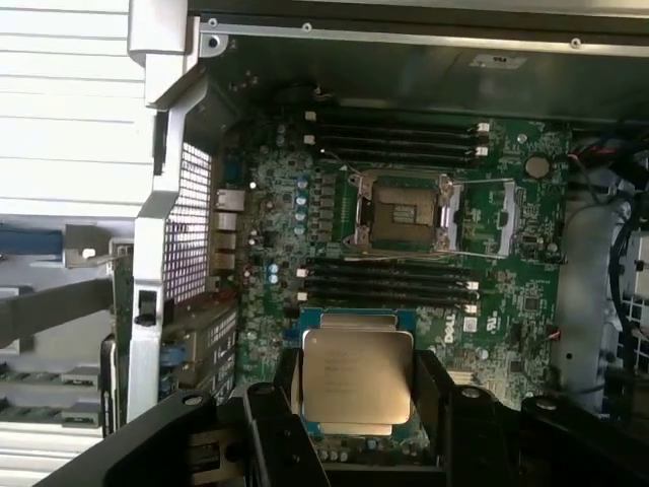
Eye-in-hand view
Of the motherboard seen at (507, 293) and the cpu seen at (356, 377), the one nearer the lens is the cpu.
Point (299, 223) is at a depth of 363 mm.
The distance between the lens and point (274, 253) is 366 mm.
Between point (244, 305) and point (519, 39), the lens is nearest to point (519, 39).
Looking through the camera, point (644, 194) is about 321 mm away.
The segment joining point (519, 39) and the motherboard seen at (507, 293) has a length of 225 mm.
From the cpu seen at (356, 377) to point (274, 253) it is 239 mm.
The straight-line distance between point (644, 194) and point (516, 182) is 96 mm.
